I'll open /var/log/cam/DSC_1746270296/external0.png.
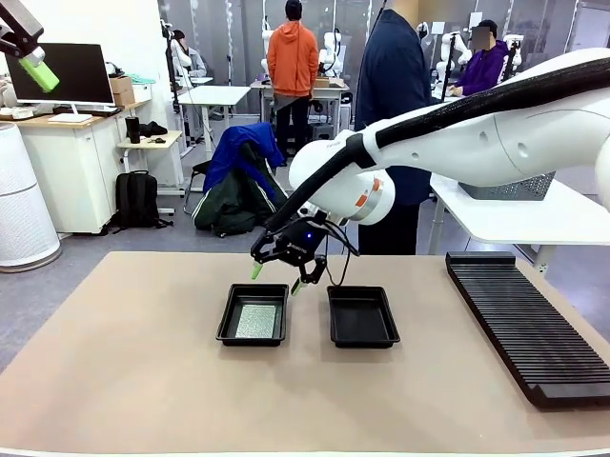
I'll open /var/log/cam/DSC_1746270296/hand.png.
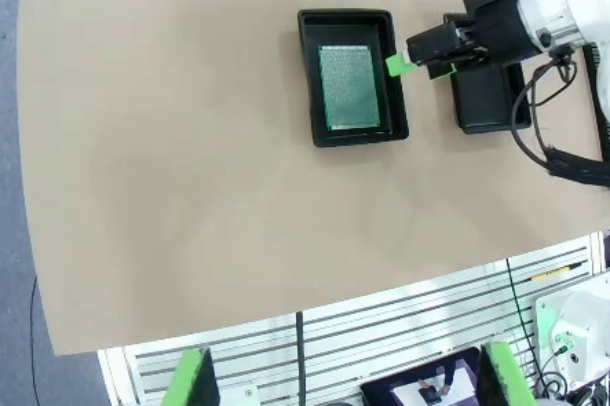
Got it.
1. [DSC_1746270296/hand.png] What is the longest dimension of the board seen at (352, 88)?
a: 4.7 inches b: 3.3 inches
a
